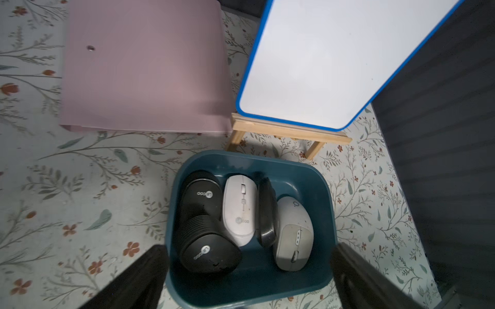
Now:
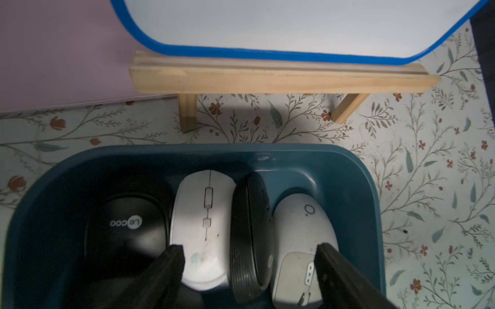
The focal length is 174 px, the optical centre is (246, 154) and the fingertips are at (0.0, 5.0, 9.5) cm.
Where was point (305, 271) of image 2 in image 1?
[296, 235]
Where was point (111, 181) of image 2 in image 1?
[197, 171]
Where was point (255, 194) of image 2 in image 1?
[270, 187]
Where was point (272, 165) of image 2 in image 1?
[274, 177]
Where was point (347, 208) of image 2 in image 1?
[316, 203]
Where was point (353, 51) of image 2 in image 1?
[314, 123]
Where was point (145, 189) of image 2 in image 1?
[213, 178]
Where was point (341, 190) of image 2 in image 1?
[313, 194]
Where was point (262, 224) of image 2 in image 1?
[274, 203]
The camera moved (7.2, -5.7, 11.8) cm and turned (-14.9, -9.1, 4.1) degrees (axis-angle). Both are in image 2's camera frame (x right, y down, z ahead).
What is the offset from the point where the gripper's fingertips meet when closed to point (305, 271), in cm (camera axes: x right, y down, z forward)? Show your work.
In image 1: (296, 235)
Lens distortion: small
Corrected for the turn = (296, 235) rotated by (14.9, 9.1, -4.1) degrees = (326, 183)
Disparity in y = 183 − 271 = -88 px
Pixels from centre = 183 − 154 = 29 px
Depth = (focal length × move down − pixels from centre × move ahead) / disparity = (174 × (-5.7) − 29 × 11.8) / (-88) = (-991.8 − 342.2) / (-88) = -1334 / (-88) = 15.2 cm
Right of the camera ≈ 5.1 cm
Down from the camera ≈ 9.7 cm
Offset = (right, down, depth) − fingertips = (5.1, 9.7, 15.2) − (0.0, 5.0, 9.5) = (5.1, 4.7, 5.7) cm
Between the fingers? no
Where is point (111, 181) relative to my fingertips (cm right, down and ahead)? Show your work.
In image 1: (197, 171)
Lens distortion: small
Corrected for the turn = (197, 171) rotated by (14.9, 9.1, -4.1) degrees = (225, 128)
Disparity in x = 225 − 111 = 114 px
Pixels from centre = 225 − 246 = -21 px
Depth = (focal length × move right − pixels from centre × move ahead) / disparity = (174 × 7.2 − (-21) × 11.8) / 114 = (1252.8 − (-247.8)) / 114 = 1500.6 / 114 = 13.2 cm
Right of the camera ≈ -10.3 cm
Down from the camera ≈ 1.9 cm
Offset = (right, down, depth) − fingertips = (-10.3, 1.9, 13.2) − (0.0, 5.0, 9.5) = (-10.3, -3.1, 3.7) cm
Between the fingers? no
